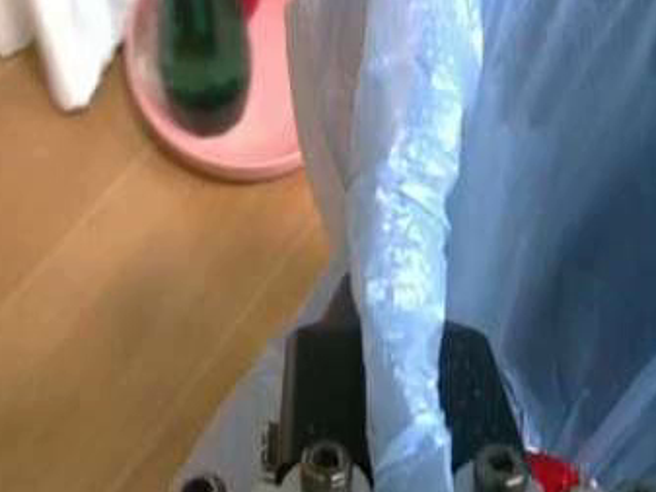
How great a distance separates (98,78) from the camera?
1.790 ft

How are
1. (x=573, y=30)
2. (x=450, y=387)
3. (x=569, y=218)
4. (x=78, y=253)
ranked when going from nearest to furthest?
1. (x=450, y=387)
2. (x=573, y=30)
3. (x=569, y=218)
4. (x=78, y=253)

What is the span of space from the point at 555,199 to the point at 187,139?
361mm

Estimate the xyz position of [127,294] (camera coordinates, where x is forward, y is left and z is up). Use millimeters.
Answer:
(482, 154, -28)

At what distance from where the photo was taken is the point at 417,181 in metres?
0.097

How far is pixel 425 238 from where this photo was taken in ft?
0.320

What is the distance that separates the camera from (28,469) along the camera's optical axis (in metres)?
0.421

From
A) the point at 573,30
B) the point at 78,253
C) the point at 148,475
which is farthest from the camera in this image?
the point at 78,253

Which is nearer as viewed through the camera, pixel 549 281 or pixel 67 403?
pixel 549 281

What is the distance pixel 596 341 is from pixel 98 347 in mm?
345

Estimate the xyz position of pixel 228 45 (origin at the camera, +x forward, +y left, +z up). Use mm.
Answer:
(507, 78, 117)

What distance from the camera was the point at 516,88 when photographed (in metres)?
0.198

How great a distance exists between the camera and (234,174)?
20.53 inches

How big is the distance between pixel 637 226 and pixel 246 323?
306 millimetres

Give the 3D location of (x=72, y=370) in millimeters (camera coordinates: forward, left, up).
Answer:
(453, 185, -68)

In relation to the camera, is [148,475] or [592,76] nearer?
[592,76]

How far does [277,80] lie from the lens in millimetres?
579

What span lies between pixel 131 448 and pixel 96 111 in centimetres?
23.2

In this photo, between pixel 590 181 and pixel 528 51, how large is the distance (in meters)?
0.060

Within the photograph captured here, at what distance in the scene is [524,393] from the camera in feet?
0.934

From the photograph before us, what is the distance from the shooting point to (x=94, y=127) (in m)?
0.541

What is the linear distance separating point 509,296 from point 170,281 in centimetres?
30.1

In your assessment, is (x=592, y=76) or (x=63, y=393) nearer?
(x=592, y=76)
